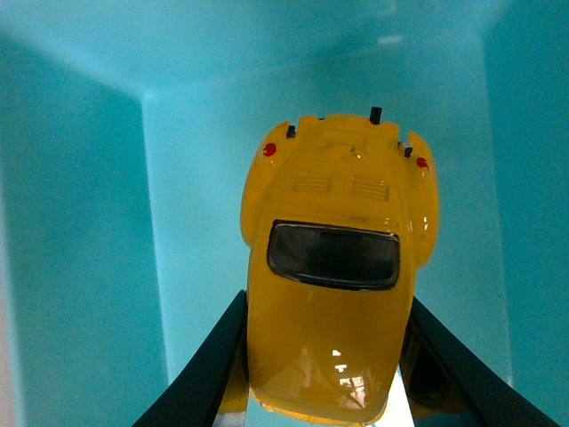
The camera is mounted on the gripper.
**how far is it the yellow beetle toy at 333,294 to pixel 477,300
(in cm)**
16.5

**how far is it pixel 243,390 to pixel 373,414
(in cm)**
3.0

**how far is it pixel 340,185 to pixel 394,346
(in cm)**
3.6

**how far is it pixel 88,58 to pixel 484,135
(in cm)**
21.7

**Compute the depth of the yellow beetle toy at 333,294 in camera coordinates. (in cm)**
7.1

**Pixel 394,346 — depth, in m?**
0.074

